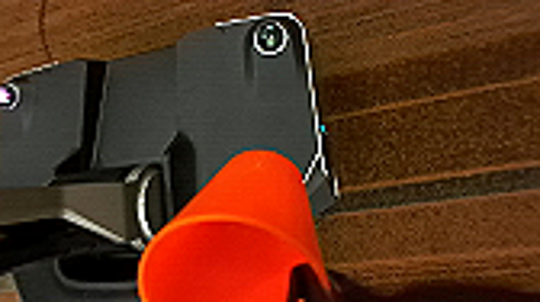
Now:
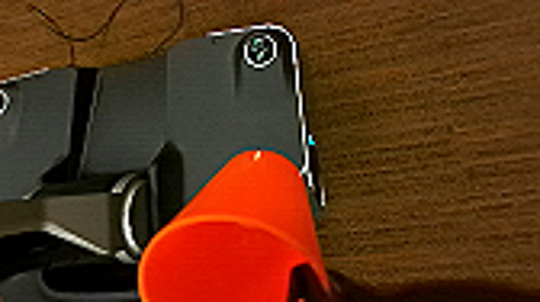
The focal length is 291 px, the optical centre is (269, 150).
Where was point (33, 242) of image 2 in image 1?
[52, 229]
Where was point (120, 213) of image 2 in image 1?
[135, 203]
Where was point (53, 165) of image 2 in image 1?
[67, 156]
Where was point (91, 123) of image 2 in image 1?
[101, 117]
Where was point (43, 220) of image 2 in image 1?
[61, 207]
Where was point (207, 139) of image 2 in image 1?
[218, 130]
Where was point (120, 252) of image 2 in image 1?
[136, 239]
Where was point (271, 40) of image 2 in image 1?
[281, 27]
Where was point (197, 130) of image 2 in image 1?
[208, 120]
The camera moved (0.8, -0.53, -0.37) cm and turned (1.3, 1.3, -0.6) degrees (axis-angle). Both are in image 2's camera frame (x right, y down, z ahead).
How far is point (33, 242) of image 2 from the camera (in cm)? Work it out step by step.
Same point in image 1: (52, 229)
Lens distortion: small
Without the rotation = (52, 229) rotated by (-1.3, -1.3, 0.6) degrees = (39, 235)
Disparity in y = 235 - 242 = -7 px, too small to triangulate
Depth by eye ~ 30.5 cm
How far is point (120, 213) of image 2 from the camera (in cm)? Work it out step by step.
Same point in image 1: (135, 203)
Lens distortion: small
Without the rotation = (135, 203) rotated by (-1.3, -1.3, 0.6) degrees = (126, 209)
Disparity in x = 126 - 120 = 6 px, too small to triangulate
Depth by eye ~ 37.7 cm
